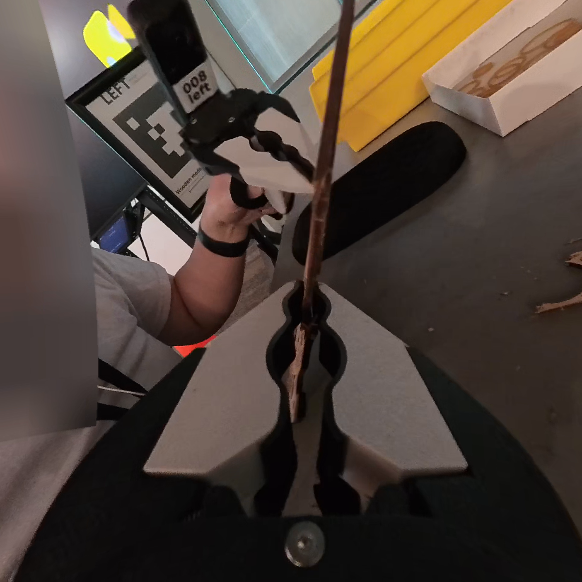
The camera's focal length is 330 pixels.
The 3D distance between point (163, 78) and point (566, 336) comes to 32.1 cm.
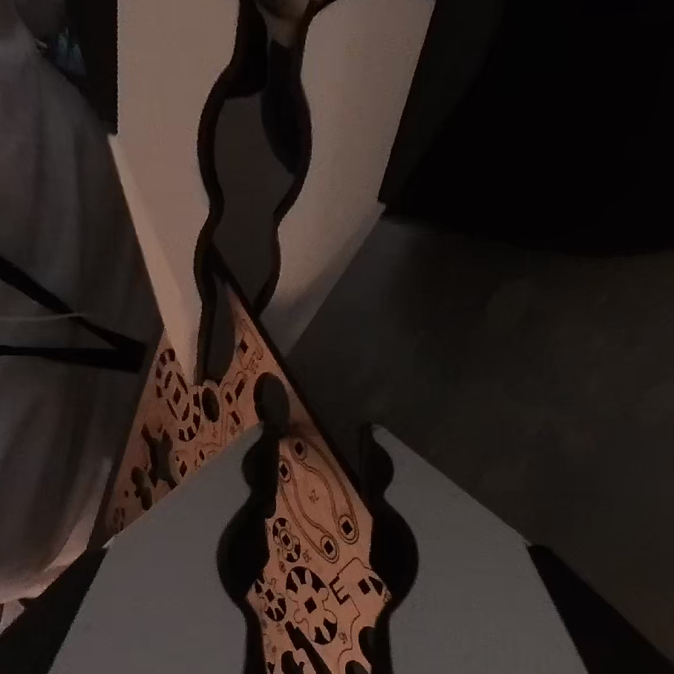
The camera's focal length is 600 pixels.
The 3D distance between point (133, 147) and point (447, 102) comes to 7.1 cm.
